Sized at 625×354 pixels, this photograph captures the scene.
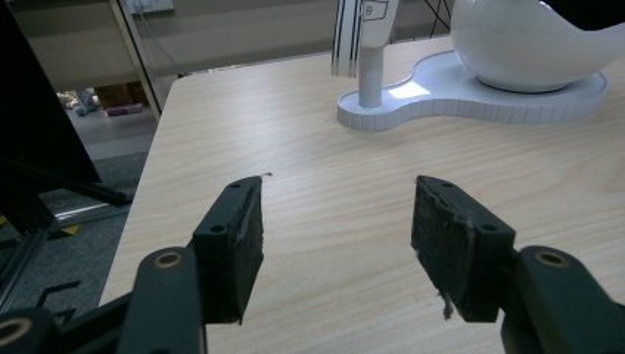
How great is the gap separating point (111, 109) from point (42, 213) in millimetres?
1011

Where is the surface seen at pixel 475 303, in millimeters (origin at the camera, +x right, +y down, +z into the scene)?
(38, 29, 74)

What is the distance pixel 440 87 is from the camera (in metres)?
0.301

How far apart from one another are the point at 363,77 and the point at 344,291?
0.602 feet

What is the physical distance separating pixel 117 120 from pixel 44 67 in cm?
58.9

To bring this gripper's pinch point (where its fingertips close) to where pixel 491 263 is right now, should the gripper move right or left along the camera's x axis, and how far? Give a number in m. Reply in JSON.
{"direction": "right", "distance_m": 0.030}

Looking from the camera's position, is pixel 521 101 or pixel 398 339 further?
pixel 521 101

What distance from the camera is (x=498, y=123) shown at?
0.873 feet

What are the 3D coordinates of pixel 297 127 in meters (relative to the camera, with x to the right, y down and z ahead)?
(-0.014, -0.044, 0.284)

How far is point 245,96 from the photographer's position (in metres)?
0.354

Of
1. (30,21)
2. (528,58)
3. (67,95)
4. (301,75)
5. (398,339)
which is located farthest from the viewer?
(67,95)

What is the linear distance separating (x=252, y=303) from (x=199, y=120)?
218 millimetres

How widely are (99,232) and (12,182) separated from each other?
293 mm

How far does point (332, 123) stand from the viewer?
0.941 ft

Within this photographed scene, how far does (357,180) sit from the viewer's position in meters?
0.215

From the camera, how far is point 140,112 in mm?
1941

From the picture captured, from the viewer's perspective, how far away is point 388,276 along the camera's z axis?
15.2cm

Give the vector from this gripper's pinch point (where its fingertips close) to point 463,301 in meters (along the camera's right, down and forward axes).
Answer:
(0.026, 0.022, -0.039)

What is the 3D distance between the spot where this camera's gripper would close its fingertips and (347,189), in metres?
0.095

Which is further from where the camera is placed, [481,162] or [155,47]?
[155,47]

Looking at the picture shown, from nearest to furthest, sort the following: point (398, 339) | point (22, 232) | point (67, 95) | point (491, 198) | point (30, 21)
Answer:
point (398, 339) < point (491, 198) < point (22, 232) < point (30, 21) < point (67, 95)

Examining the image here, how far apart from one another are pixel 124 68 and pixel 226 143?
1424 millimetres

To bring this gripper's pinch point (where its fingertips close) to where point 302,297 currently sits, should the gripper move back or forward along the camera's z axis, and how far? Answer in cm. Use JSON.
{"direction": "forward", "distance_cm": 3.2}

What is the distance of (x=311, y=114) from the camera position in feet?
1.000

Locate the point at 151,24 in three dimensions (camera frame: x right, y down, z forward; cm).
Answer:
(-67.1, -63.6, 131.9)

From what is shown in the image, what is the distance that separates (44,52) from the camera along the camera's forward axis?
4.197ft

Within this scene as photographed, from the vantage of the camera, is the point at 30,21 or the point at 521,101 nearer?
the point at 521,101
